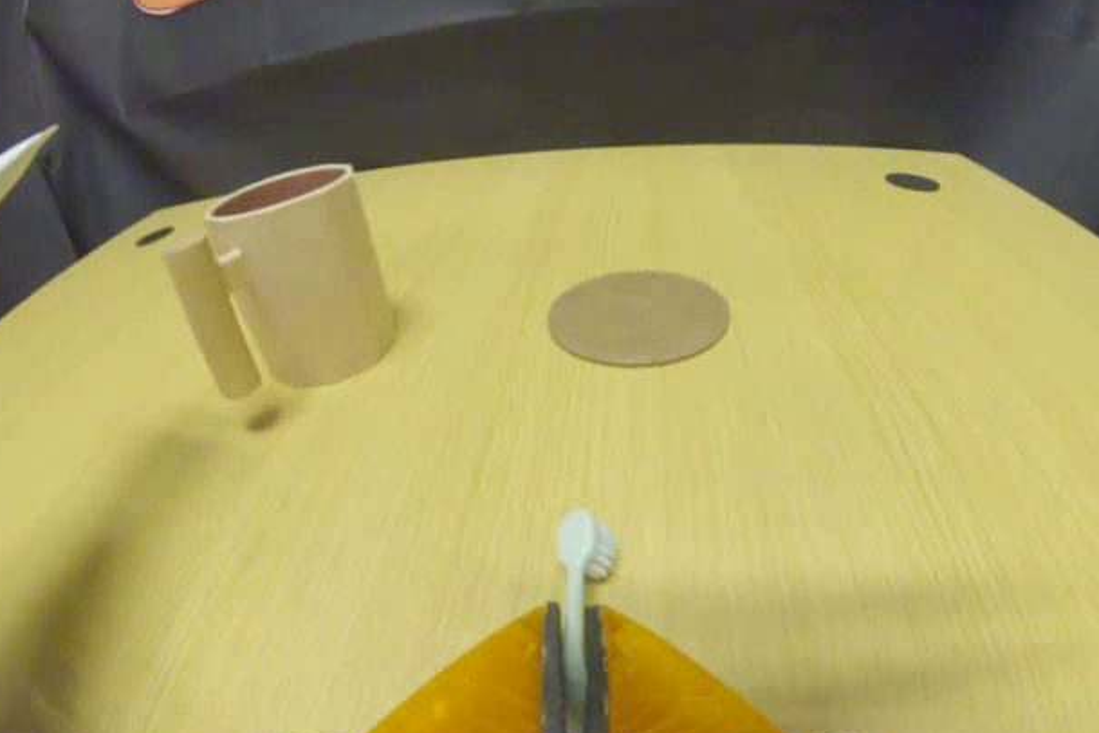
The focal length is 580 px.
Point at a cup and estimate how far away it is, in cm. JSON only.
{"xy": [300, 277], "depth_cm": 23.6}
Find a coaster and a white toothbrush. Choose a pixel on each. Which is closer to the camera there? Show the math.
Coaster: pixel (637, 318), depth ≈ 29.7 cm
White toothbrush: pixel (580, 556), depth ≈ 16.3 cm
Depths: 16.3 < 29.7
Answer: white toothbrush
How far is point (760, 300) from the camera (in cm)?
30.4
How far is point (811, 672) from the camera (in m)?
0.130
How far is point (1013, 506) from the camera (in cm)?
16.3
